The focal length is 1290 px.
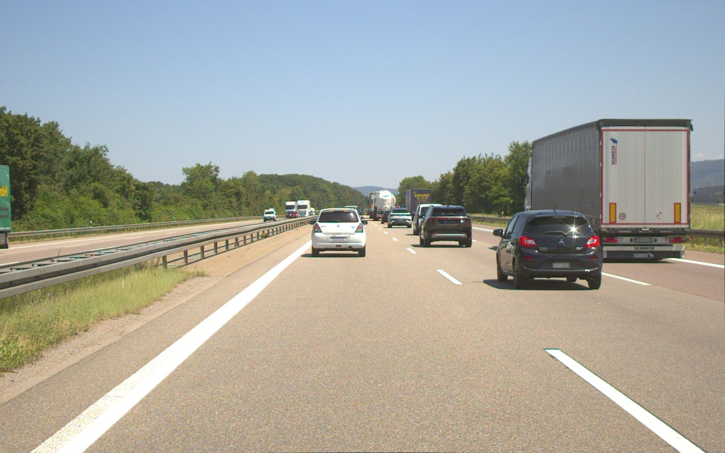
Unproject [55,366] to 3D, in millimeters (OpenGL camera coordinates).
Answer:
(-2949, -1390, -12532)

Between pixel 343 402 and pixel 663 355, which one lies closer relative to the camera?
pixel 343 402

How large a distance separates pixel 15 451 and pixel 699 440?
4405 mm

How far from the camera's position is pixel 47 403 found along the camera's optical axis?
9.94 m

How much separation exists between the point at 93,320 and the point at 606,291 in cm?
1085

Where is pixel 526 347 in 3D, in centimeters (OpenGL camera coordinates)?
(183, -137, -1424)

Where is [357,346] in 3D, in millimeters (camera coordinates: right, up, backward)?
(-26, -1363, -14226)

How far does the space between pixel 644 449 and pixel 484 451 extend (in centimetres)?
107

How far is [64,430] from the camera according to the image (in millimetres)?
8767

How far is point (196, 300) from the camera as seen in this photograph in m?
21.4

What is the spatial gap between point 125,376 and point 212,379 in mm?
863

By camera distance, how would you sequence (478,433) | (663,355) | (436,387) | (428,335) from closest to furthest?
(478,433) → (436,387) → (663,355) → (428,335)

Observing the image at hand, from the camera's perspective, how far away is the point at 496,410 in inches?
384

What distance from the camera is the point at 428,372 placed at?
1200 cm

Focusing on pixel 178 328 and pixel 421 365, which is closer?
pixel 421 365

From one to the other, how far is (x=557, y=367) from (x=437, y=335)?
336 centimetres

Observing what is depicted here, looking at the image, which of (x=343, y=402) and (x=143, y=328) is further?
(x=143, y=328)

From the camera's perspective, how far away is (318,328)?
1620cm

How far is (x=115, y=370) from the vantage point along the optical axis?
11947mm

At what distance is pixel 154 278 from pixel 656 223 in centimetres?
1614

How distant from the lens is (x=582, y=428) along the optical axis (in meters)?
8.99

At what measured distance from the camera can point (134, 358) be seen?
1294 centimetres

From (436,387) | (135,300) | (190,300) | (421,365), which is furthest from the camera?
(190,300)
